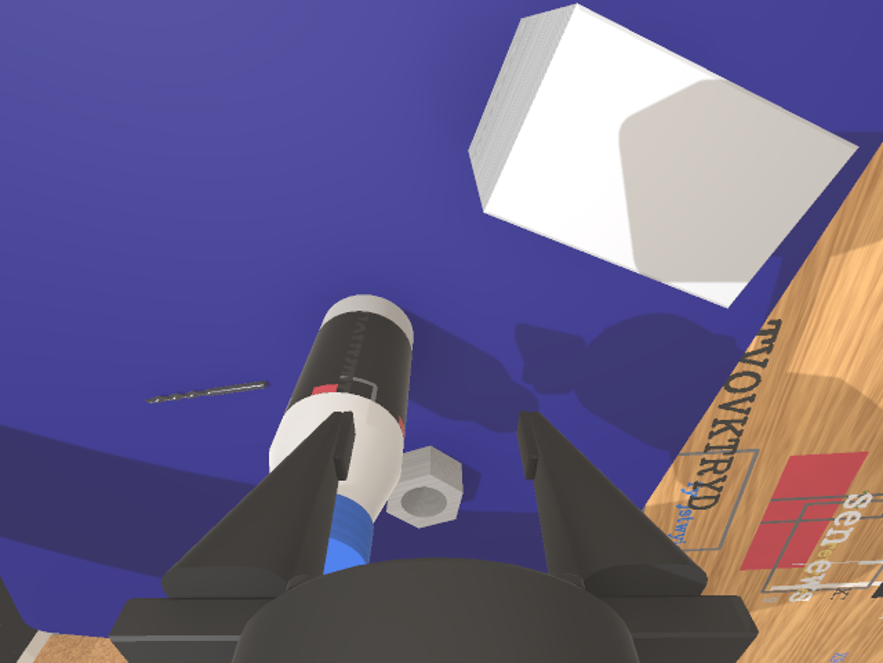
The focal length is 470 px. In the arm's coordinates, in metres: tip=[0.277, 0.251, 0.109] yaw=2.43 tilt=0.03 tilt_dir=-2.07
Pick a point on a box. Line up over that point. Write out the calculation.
Box: pixel (645, 155)
Where the gripper would land: (438, 258)
Error right in the image ≈ 0.047 m
Error up in the image ≈ 0.058 m
Image right, in the arm's axes = (cos(yaw), sin(yaw)) = (cos(2.43), sin(2.43)) = (-0.757, 0.653)
Image up, in the arm's axes = (-sin(yaw), cos(yaw)) = (-0.653, -0.757)
Move = error right · image right + error up · image up = 0.047 · (-0.757, 0.653) + 0.058 · (-0.653, -0.757) = (-0.073, -0.013) m
New position = tip + move = (0.277, 0.251) + (-0.073, -0.013) = (0.204, 0.238) m
Length of the move = √((-0.073)² + (-0.013)²) = 0.074 m
Lined up to begin with (within 0.02 m)? 0.074 ≥ 0.02, so no
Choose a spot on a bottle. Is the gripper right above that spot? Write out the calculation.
Bottle: pixel (367, 386)
Where the gripper would land: (438, 258)
Error right in the image ≈ -0.023 m
Error up in the image ≈ -0.020 m
Image right, in the arm's axes = (cos(yaw), sin(yaw)) = (cos(2.43), sin(2.43)) = (-0.757, 0.653)
Image up, in the arm's axes = (-sin(yaw), cos(yaw)) = (-0.653, -0.757)
Move = error right · image right + error up · image up = -0.023 · (-0.757, 0.653) + (-0.020) · (-0.653, -0.757) = (0.030, 0.000) m
New position = tip + move = (0.277, 0.251) + (0.030, 0.000) = (0.307, 0.251) m
Length of the move = √(0.030² + 0.000²) = 0.030 m
Lined up (within 0.02 m)? 0.030 ≥ 0.02, so no
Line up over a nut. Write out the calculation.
Nut: pixel (427, 500)
Where the gripper would land: (438, 258)
Error right in the image ≈ -0.006 m
Error up in the image ≈ -0.144 m
Image right, in the arm's axes = (cos(yaw), sin(yaw)) = (cos(2.43), sin(2.43)) = (-0.757, 0.653)
Image up, in the arm's axes = (-sin(yaw), cos(yaw)) = (-0.653, -0.757)
Move = error right · image right + error up · image up = -0.006 · (-0.757, 0.653) + (-0.144) · (-0.653, -0.757) = (0.099, 0.105) m
New position = tip + move = (0.277, 0.251) + (0.099, 0.105) = (0.376, 0.356) m
Length of the move = √(0.099² + 0.105²) = 0.144 m
Lined up to begin with (within 0.02 m)? 0.144 ≥ 0.02, so no
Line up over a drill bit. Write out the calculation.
Drill bit: pixel (211, 391)
Where the gripper would land: (438, 258)
Error right in the image ≈ -0.113 m
Error up in the image ≈ -0.070 m
Image right, in the arm's axes = (cos(yaw), sin(yaw)) = (cos(2.43), sin(2.43)) = (-0.757, 0.653)
Image up, in the arm's axes = (-sin(yaw), cos(yaw)) = (-0.653, -0.757)
Move = error right · image right + error up · image up = -0.113 · (-0.757, 0.653) + (-0.070) · (-0.653, -0.757) = (0.131, -0.021) m
New position = tip + move = (0.277, 0.251) + (0.131, -0.021) = (0.408, 0.230) m
Length of the move = √(0.131² + (-0.021)²) = 0.133 m
Lined up to begin with (within 0.02 m)? 0.133 ≥ 0.02, so no
